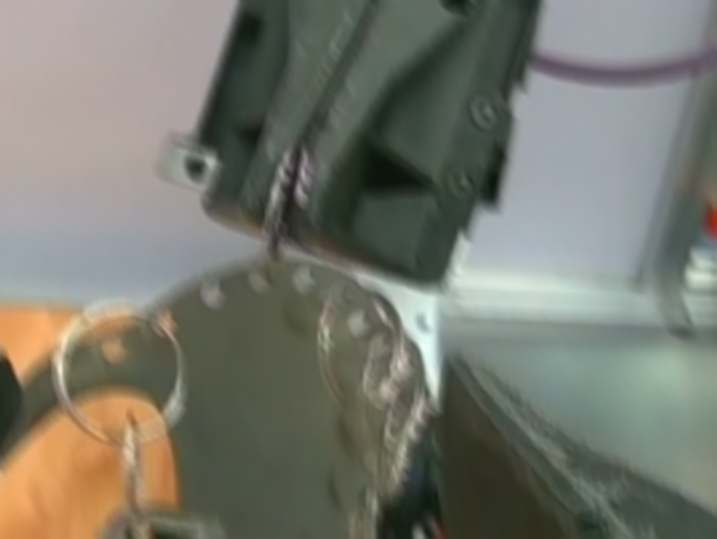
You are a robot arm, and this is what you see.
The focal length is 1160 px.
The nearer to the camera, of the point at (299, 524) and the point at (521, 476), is the point at (521, 476).
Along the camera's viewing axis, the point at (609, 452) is 80.8 centimetres out.
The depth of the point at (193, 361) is 18.9 centimetres.
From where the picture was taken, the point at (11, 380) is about 14.9 centimetres away.
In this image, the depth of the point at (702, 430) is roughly 83.3 centimetres.
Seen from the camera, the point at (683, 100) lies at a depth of 86.1 centimetres.
